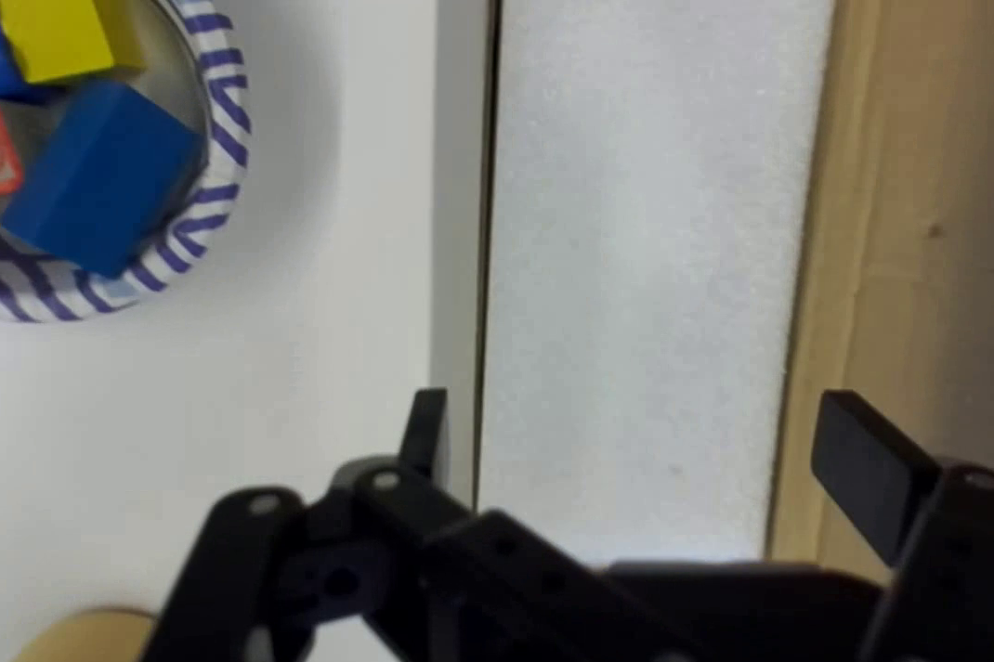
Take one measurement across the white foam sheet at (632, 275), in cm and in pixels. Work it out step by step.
Real size ≈ 13.3 cm
Endpoints: (491, 268), (794, 285)
Apparent size = √((794 − 491)² + (285 − 268)²) = 303 px
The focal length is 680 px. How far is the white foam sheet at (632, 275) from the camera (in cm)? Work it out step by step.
Distance = focal length × real size / apparent size = 680 × 13.3 / 303 = 29.8 cm
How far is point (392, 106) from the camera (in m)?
0.268
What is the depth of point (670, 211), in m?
0.288
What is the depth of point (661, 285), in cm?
29.6
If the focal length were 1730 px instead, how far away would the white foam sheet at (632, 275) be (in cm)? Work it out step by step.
Distance = focal length × real size / apparent size = 1730 × 13.3 / 303 = 75.9 cm
